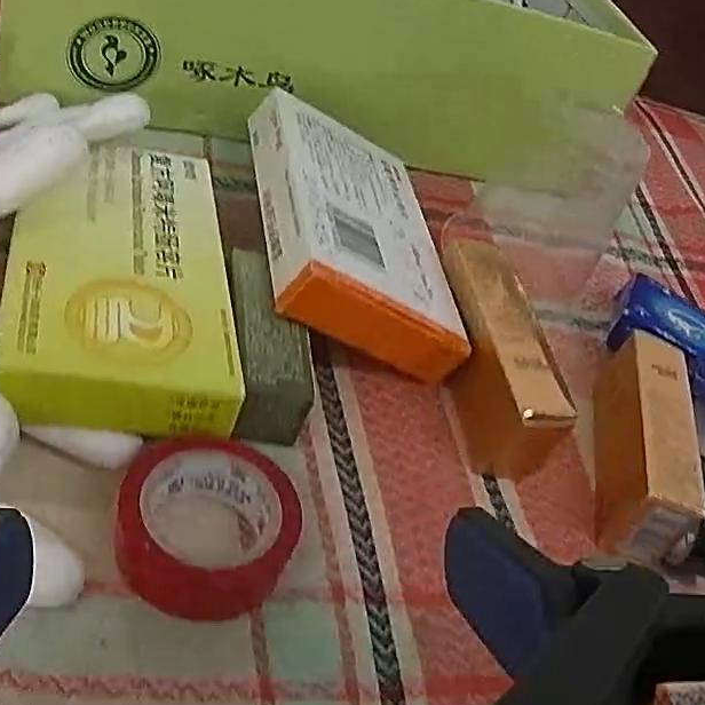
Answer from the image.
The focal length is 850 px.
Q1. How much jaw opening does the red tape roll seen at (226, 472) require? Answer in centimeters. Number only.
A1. 4.7

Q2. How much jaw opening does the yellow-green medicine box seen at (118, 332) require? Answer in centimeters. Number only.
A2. 6.6

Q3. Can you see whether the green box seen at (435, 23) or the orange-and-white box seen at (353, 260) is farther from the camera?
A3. green box

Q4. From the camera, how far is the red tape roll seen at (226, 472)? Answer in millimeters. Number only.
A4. 225

